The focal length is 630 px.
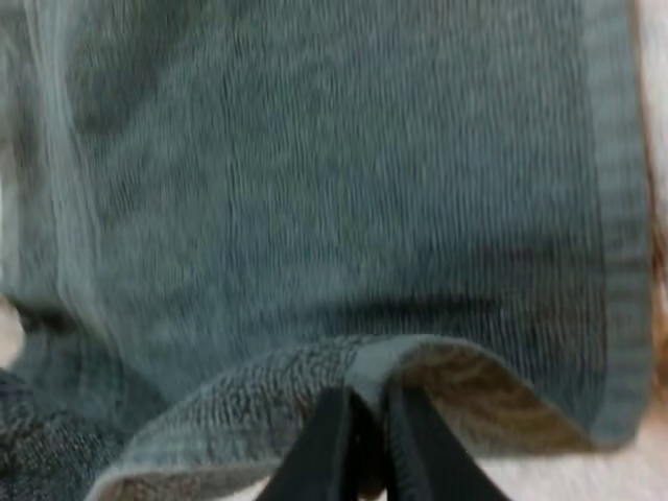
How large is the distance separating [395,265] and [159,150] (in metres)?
0.079

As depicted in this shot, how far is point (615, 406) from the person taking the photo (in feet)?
0.443

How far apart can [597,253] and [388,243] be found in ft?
0.150

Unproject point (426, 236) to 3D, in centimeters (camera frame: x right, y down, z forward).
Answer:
(1.9, -0.6, 14.7)

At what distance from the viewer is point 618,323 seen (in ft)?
0.437

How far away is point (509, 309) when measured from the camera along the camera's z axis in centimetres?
14.0

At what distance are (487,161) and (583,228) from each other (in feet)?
0.080

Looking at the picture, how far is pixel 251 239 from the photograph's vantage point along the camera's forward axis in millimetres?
170

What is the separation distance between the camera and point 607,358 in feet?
0.443

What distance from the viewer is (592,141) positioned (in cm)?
13.1

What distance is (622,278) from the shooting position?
132 mm

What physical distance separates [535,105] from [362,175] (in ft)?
0.138

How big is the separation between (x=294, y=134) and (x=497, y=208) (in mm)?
54

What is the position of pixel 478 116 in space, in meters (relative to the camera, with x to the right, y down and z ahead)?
(0.030, -0.031, 0.139)

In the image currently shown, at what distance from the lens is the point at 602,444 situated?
137mm

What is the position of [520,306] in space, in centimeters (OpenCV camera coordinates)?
(3.9, 1.0, 13.9)

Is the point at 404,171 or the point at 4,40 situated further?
the point at 4,40

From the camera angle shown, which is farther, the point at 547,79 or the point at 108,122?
the point at 108,122

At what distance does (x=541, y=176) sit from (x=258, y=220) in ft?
0.239

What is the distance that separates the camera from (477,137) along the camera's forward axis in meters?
0.139
